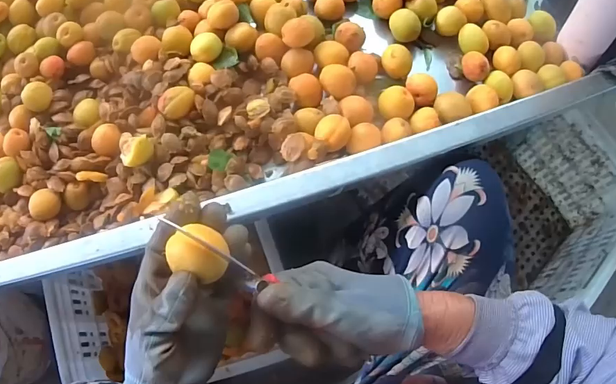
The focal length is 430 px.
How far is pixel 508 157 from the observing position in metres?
0.86

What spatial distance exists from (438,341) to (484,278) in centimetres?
12.2

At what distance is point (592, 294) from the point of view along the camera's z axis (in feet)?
1.80

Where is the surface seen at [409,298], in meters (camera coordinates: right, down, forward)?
(0.070, 0.072, 0.278)

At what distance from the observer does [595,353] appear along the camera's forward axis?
26.2cm

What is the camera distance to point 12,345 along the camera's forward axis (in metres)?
0.68

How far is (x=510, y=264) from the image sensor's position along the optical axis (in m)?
0.40

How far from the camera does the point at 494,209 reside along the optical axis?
38.6cm

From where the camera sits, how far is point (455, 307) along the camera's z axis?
11.42 inches

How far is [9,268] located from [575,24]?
0.71m

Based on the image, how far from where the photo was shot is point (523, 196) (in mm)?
847

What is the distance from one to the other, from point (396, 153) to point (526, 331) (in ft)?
0.65

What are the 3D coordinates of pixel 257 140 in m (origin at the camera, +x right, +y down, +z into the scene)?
(-0.052, -0.053, 0.439)

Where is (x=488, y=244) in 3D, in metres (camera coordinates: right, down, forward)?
(0.175, 0.052, 0.385)

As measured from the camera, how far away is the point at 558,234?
841 mm

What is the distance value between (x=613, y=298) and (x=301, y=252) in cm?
76.4
